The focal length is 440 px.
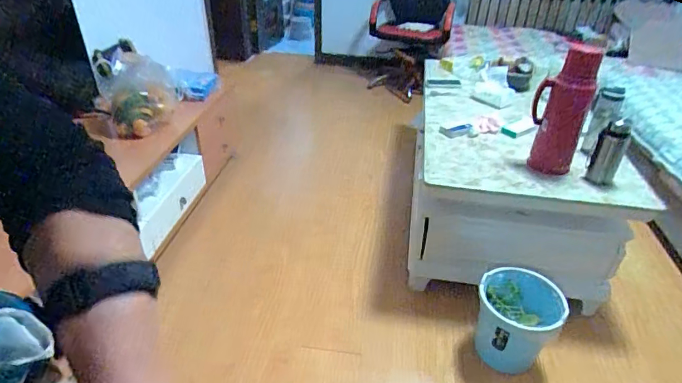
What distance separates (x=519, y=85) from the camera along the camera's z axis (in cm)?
182.6

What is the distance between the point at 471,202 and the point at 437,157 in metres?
0.18

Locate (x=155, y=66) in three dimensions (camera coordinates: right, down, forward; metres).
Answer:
(-0.659, -0.445, 1.559)

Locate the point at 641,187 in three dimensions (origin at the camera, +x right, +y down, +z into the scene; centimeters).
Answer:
(90.9, -1.3, 132.7)

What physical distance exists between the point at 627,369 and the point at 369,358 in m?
0.86

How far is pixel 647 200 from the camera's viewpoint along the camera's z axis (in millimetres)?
1261

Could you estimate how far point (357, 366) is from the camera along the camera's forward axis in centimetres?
134.5

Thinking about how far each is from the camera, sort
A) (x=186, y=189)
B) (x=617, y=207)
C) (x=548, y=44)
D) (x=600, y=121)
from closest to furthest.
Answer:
(x=617, y=207) < (x=600, y=121) < (x=186, y=189) < (x=548, y=44)

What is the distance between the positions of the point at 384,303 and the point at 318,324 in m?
0.24

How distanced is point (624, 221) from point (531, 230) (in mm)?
261

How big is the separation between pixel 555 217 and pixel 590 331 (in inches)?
17.73

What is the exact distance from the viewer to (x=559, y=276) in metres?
1.46

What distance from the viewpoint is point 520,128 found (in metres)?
1.64

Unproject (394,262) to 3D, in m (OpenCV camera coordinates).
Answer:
(0.196, 0.261, 1.612)

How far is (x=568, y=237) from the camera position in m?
1.39

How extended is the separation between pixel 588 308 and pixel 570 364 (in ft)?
0.67

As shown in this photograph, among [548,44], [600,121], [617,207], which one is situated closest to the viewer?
[617,207]

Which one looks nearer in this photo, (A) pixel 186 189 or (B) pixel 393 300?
(B) pixel 393 300

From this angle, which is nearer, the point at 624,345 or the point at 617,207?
the point at 617,207

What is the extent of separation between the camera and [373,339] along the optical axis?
1400 millimetres

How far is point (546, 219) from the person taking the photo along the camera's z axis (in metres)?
1.37

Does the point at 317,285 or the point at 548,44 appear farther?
the point at 548,44

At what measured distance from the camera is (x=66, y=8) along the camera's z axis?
151.8 cm
